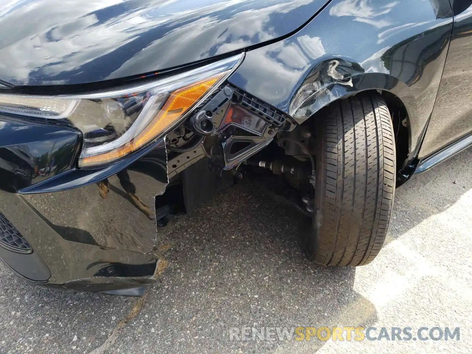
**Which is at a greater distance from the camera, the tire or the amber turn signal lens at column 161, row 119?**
tire

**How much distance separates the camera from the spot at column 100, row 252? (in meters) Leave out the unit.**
1.50

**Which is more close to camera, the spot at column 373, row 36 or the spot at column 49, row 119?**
spot at column 49, row 119

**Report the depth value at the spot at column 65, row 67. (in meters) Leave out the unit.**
1.38

